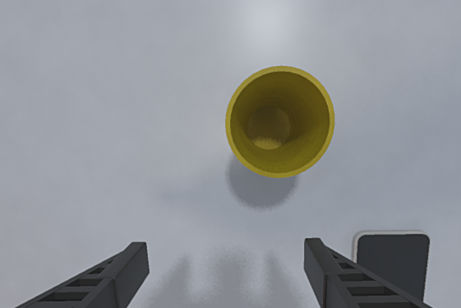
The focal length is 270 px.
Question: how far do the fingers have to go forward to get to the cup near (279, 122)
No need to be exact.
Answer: About 14 centimeters, forward only.

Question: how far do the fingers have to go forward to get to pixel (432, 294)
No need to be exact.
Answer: About 14 centimeters, forward only.

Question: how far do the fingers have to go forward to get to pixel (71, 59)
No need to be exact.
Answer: About 15 centimeters, forward only.

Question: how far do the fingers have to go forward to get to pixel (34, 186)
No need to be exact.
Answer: About 15 centimeters, forward only.

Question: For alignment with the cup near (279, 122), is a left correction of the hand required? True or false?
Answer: False.

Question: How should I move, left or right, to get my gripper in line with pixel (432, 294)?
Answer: right

